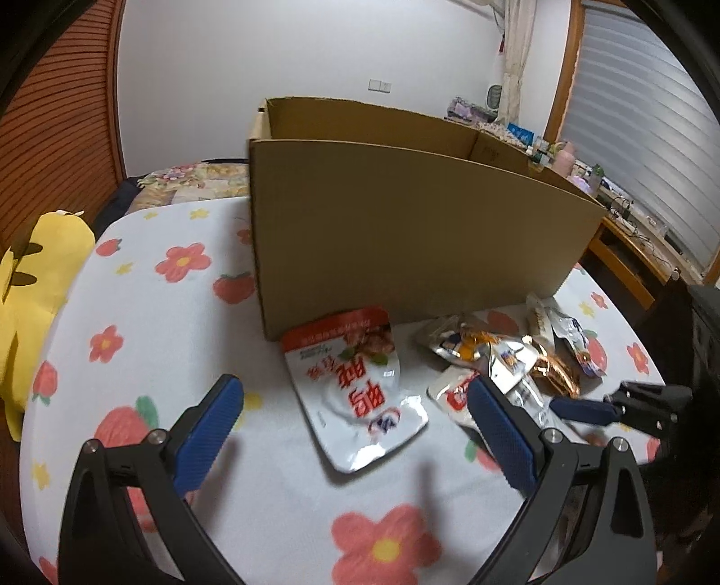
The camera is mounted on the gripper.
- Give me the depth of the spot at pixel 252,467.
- 4.4 inches.
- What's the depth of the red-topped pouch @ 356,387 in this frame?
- 5.6 inches.
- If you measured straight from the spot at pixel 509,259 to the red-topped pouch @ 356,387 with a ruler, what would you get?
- 5.5 inches.
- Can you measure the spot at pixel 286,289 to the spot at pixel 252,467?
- 3.7 inches.
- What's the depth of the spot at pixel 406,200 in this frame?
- 4.7 inches.
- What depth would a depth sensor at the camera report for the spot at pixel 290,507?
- 4.0 inches.
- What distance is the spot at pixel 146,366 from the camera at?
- 5.3 inches.
